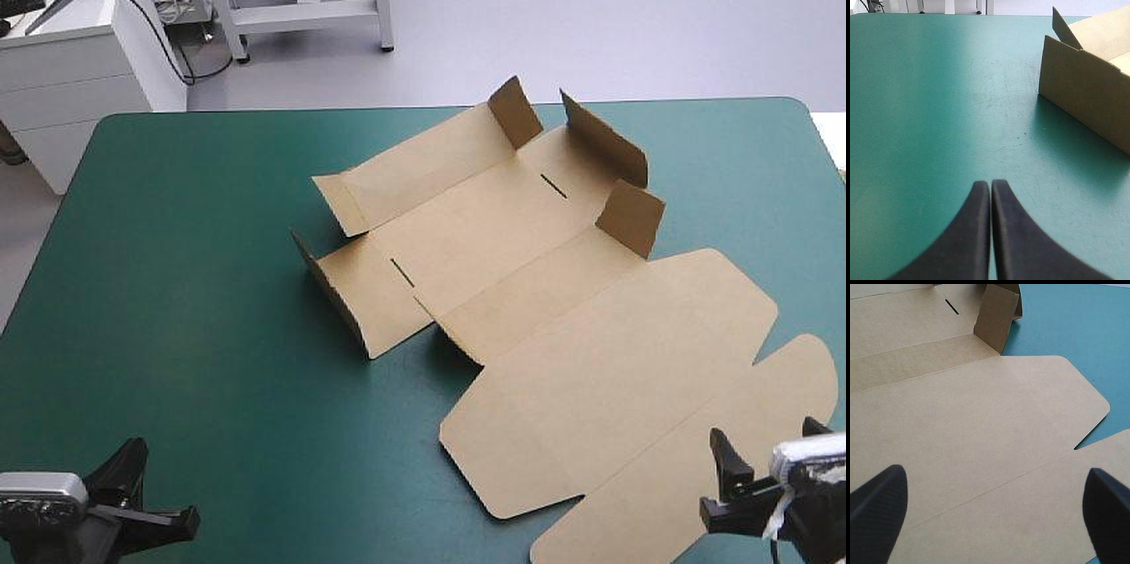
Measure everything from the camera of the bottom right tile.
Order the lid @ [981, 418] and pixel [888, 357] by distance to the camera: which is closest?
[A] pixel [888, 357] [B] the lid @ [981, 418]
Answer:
B
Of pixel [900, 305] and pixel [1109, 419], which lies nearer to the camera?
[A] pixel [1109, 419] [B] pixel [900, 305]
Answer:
A
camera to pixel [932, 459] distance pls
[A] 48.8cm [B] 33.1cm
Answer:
B
